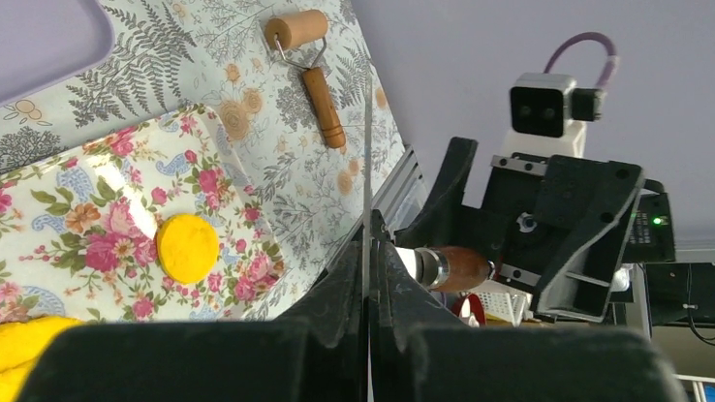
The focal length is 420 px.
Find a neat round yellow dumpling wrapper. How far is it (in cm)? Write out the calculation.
Location: (187, 234)
Opposite edges: (187, 214), (187, 283)
Size in the image = 283 - 214 = 69 px
Real size ~ 6.4 cm
Distance = focal length * real size / size in the image = 420 * 6.4 / 69 = 39.0 cm
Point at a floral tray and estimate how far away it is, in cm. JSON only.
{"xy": [64, 217], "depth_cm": 31.3}
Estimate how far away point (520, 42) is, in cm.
68.5
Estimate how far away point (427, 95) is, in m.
0.80
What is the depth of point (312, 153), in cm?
58.8
